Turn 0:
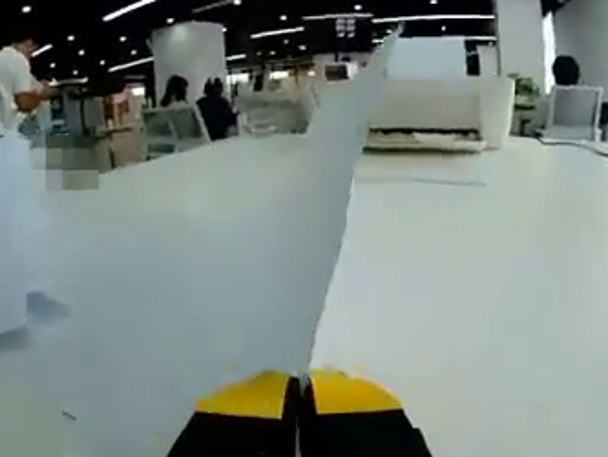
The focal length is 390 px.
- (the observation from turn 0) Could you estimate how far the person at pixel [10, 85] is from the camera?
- The person at pixel [10, 85] appears at a camera distance of 162.9cm.
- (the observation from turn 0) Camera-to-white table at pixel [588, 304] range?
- Along the camera's viewing axis, the white table at pixel [588, 304] is 17.8cm out.
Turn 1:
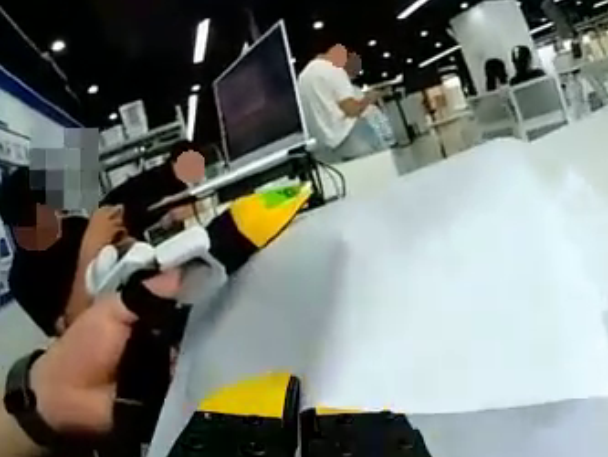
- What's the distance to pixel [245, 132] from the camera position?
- The depth of pixel [245, 132] is 84.4cm.
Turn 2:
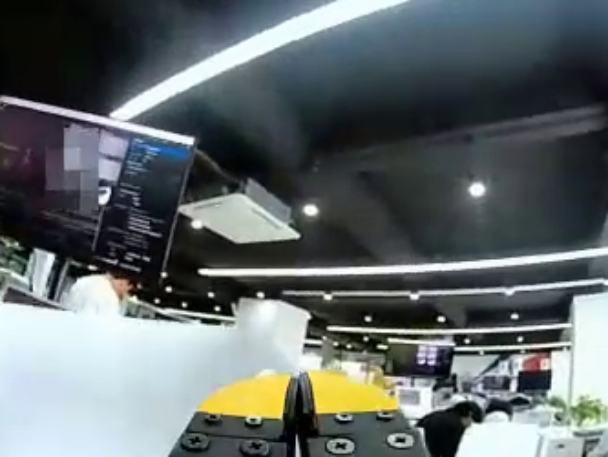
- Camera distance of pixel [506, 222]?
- The camera is separated from pixel [506, 222] by 346.1cm.
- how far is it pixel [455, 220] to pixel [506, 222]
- A straight line from pixel [455, 220] to pixel [506, 222] would be 53.8cm long.
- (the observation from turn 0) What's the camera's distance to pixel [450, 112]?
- Along the camera's viewing axis, pixel [450, 112] is 73.1cm out.
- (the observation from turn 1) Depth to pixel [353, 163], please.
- Relative to the camera, pixel [353, 163] sits at a depth of 216.8cm.
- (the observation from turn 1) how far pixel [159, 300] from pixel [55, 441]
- The 3D distance between pixel [159, 300] and pixel [55, 441] comes to 11.6cm.
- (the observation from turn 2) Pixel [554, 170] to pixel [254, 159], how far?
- The Euclidean distance from pixel [554, 170] to pixel [254, 159] measures 260.0cm.
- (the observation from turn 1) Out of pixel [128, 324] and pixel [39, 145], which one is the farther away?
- Between pixel [128, 324] and pixel [39, 145], the one lying at greater depth is pixel [39, 145].
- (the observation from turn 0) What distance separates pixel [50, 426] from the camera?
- Pixel [50, 426] has a depth from the camera of 12.0cm.
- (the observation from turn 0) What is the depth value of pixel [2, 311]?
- Pixel [2, 311] lies at roughly 18.5cm from the camera.
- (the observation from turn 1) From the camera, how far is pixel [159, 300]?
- From where the picture was taken, pixel [159, 300] is about 21.2cm away.
